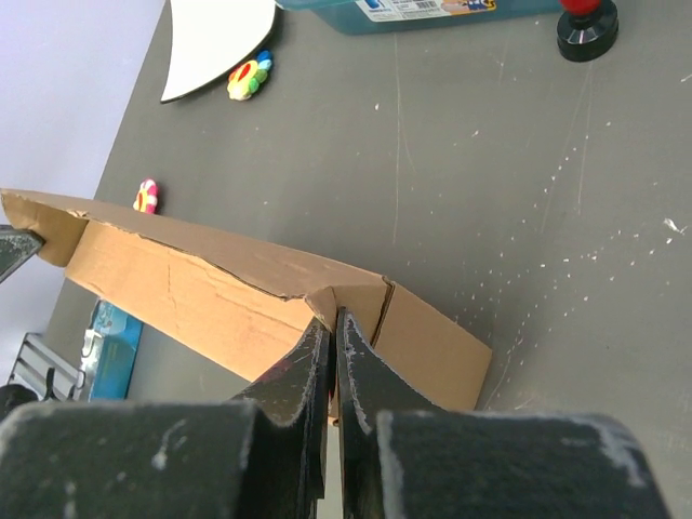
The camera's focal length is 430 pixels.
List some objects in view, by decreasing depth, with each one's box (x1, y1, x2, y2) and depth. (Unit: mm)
white board: [161, 0, 276, 103]; 599 mm
colorful plastic toy: [133, 178, 158, 214]; 575 mm
colorful plastic toy: [227, 50, 272, 101]; 519 mm
blue box: [81, 301, 143, 400]; 519 mm
red and black knob: [557, 0, 618, 62]; 307 mm

